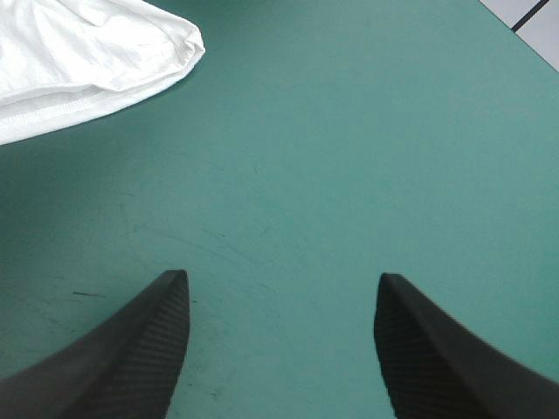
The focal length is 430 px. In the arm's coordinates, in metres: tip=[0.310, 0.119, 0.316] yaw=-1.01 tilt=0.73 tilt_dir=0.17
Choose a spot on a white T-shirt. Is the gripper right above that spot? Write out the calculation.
White T-shirt: at (80, 60)
Spot straight below the gripper: (179, 315)
Gap right in the image ≈ -0.096 m
Gap up in the image ≈ 0.196 m
Image right, in the arm's axes = (cos(yaw), sin(yaw)) = (cos(-1.01), sin(-1.01)) = (0.532, -0.847)
Image up, in the arm's axes = (-sin(yaw), cos(yaw)) = (0.847, 0.532)
Move = gap right · image right + gap up · image up = -0.096 · (0.532, -0.847) + 0.196 · (0.847, 0.532) = (0.115, 0.186) m
Target = tip + move = (0.310, 0.119) + (0.115, 0.186) = (0.425, 0.305) m
Length of the move = √(0.115² + 0.186²) = 0.219 m
Lined up (within 0.02 m)? 0.219 ≥ 0.02, so no
